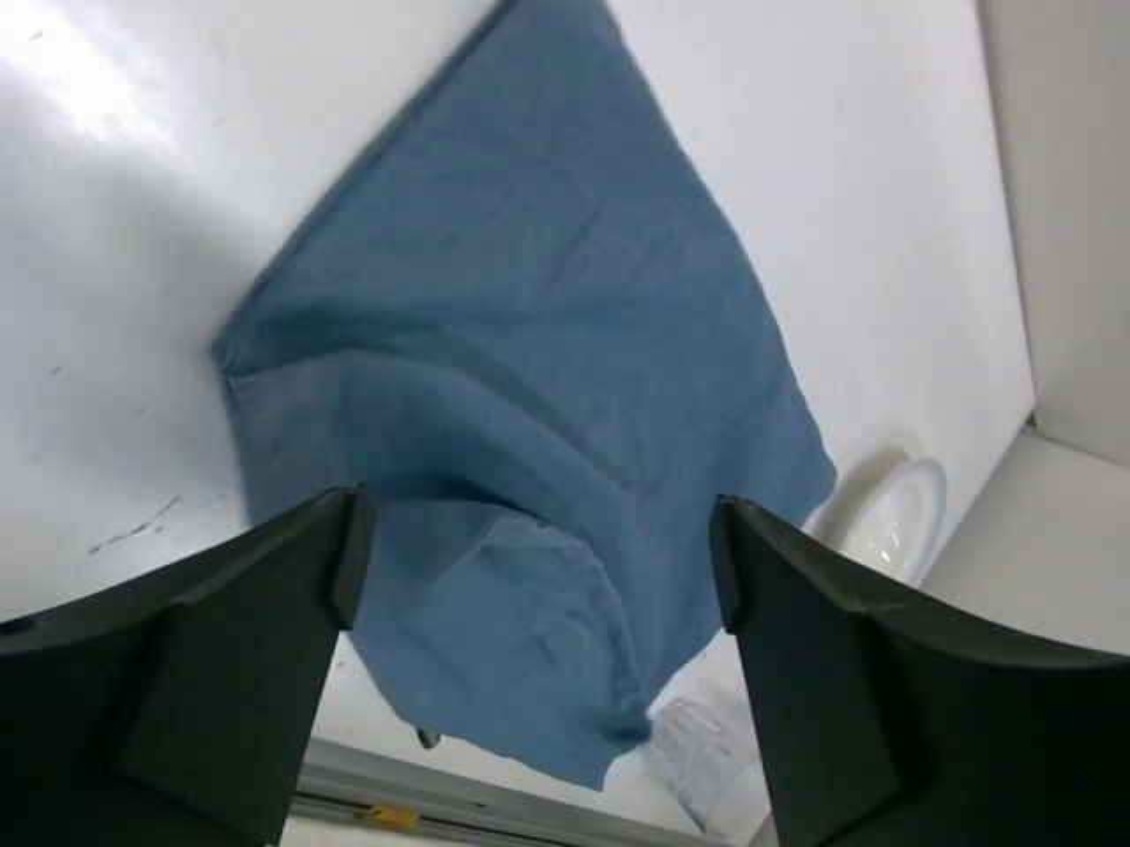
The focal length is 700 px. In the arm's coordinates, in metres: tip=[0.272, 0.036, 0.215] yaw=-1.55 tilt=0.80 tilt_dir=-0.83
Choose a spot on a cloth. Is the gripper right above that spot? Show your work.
Cloth: pixel (516, 334)
Spot straight below the gripper: (266, 328)
Error right in the image: about 0.127 m
Error up in the image: about -0.022 m
Image right, in the arm's axes = (cos(yaw), sin(yaw)) = (cos(-1.55), sin(-1.55)) = (0.021, -1.000)
Image up, in the arm's axes = (-sin(yaw), cos(yaw)) = (1.000, 0.021)
Move = error right * image right + error up * image up = 0.127 * (0.021, -1.000) + (-0.022) * (1.000, 0.021) = (-0.019, -0.127) m
New position = tip + move = (0.272, 0.036) + (-0.019, -0.127) = (0.253, -0.091) m
Distance to move = sqrt((-0.019)^2 + (-0.127)^2) = 0.128 m
Lined up (within 0.02 m)? 0.128 >= 0.02, so no
